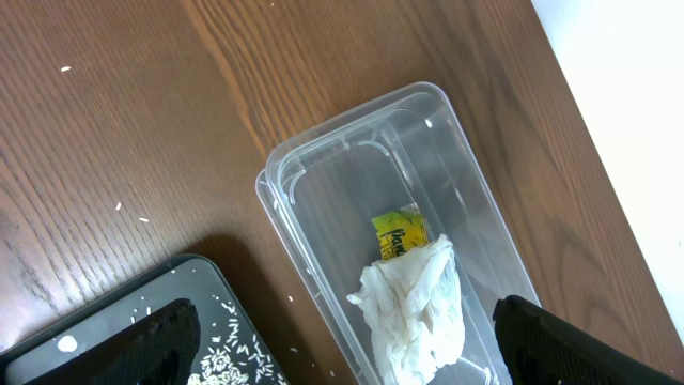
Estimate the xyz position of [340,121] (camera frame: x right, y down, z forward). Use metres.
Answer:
(-0.003, -0.067, 0.325)

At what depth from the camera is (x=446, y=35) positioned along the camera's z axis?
364mm

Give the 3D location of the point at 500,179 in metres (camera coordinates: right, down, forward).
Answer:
(0.171, -0.016, 0.376)

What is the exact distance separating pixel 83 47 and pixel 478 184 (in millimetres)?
375

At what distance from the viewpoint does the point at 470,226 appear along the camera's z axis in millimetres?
360

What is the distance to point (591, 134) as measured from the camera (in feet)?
1.351

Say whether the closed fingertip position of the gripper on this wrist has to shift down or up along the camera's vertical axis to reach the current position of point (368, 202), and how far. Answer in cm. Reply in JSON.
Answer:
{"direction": "up", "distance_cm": 2.5}

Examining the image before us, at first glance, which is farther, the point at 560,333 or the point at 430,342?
the point at 430,342

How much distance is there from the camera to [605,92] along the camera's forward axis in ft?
1.236

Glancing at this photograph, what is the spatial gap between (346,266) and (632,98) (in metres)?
0.343

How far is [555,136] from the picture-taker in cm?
39.9

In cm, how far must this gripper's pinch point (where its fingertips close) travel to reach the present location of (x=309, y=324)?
23.6

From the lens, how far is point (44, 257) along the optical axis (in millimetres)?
261

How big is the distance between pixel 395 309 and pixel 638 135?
32.4 centimetres

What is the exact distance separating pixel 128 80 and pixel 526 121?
0.397 m

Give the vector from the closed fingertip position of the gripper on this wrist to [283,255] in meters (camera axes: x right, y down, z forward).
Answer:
(-0.052, 0.021, 0.214)

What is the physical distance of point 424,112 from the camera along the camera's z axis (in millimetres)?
351

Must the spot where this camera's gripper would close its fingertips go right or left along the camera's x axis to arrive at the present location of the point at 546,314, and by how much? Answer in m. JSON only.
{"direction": "right", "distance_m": 0.047}

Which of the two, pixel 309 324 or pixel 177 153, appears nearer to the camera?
pixel 177 153

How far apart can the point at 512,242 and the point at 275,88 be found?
0.954 ft

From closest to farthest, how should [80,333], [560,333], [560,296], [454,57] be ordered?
[560,333], [80,333], [454,57], [560,296]

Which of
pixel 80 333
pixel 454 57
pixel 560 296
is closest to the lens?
pixel 80 333

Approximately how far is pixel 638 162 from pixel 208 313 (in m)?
0.469

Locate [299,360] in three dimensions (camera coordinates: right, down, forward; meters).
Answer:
(-0.039, 0.150, 0.310)

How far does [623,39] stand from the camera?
1.111ft

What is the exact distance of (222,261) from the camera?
0.971 feet

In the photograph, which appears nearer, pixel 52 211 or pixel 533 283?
pixel 52 211
